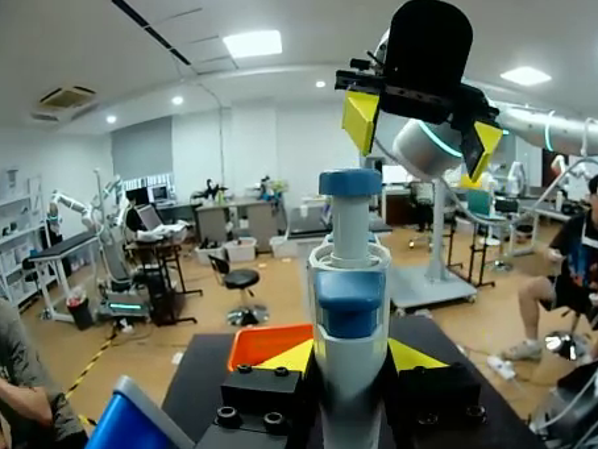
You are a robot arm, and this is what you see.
### How much distance separates the camera from pixel (212,163)? No need to be exact. Answer in a sentence.
The distance between the camera and pixel (212,163) comes out to 17 ft.

### When you look at this picture and think about how far things are from the camera, which would you say is nearer, the blue-and-white pipette located at (349,303) or pixel (203,428)? Answer in a sentence.
Comparing how far the blue-and-white pipette located at (349,303) and pixel (203,428) are from the camera, the nearer is the blue-and-white pipette located at (349,303).

### Please report the distance between the lens and pixel (527,235). No need to be exact. Answer in a sentence.
Pixel (527,235) appears at a camera distance of 12 ft.

### Range to pixel (170,175)? No need to be exact. Answer in a sentence.
The depth of pixel (170,175) is 17 ft.

### Give me the direct distance from pixel (170,175) to the blue-and-white pipette located at (349,303). No need to be exact. Answer in a sentence.
The 3D distance between pixel (170,175) and the blue-and-white pipette located at (349,303) comes to 19 ft.

### Estimate the distance that separates pixel (498,353) and pixel (291,44). No need to be exact. Answer in a sentence.
The real-world distance between pixel (498,353) and pixel (291,44) is approximately 12 ft.

### pixel (498,353) vs pixel (291,44), which is further away
Answer in a sentence.
Seen from the camera, of pixel (498,353) and pixel (291,44) the further one is pixel (291,44).

